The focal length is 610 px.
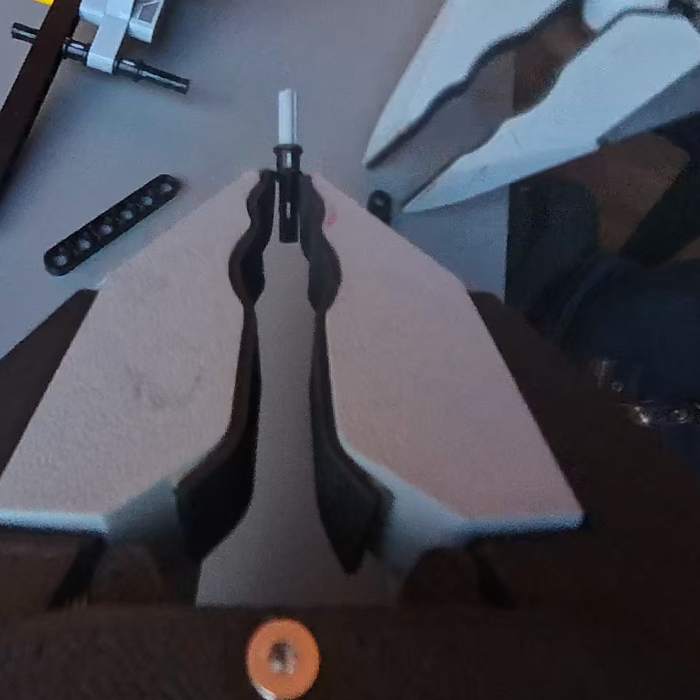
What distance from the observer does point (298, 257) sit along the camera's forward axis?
19.4cm

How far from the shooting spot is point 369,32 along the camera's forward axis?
0.243m

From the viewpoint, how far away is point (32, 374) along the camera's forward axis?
7.9 cm

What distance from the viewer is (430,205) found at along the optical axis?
209 millimetres

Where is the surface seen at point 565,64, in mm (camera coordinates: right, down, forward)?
(67, -91, 184)

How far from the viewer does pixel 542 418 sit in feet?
0.265

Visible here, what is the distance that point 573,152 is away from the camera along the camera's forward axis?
191mm

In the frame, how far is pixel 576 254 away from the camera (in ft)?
1.447

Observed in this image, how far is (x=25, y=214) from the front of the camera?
164 millimetres

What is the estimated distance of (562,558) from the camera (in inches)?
2.70
